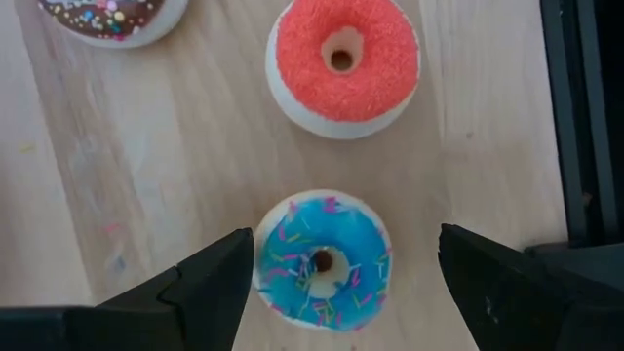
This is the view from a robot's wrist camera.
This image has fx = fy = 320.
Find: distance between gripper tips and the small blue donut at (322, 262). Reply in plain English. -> The separation between the fingertips and the small blue donut at (322, 262) measures 0.012 m.
